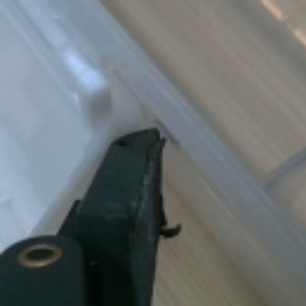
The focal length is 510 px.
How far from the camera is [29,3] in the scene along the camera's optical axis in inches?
3.43

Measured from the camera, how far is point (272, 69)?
0.190 metres

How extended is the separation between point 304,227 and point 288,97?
0.048m

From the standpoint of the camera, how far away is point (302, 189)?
0.573 feet

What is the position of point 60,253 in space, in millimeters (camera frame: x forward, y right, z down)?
(70, -12, 13)

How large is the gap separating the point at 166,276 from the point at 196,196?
0.029 metres

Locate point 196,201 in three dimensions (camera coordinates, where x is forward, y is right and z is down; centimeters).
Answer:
(17.7, 1.5, 1.7)

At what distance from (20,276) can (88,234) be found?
0.010m

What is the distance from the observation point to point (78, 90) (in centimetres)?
8.0

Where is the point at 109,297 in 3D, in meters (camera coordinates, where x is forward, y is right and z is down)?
(0.071, -0.006, 0.020)

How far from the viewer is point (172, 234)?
17.3 cm

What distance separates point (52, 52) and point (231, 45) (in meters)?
0.121

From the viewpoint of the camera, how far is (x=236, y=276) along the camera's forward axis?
16.8cm

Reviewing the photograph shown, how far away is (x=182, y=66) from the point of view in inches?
7.64

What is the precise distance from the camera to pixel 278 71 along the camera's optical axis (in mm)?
190

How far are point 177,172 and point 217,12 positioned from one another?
68 mm

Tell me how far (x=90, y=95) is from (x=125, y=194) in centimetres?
1.6

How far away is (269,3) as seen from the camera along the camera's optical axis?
0.199 m
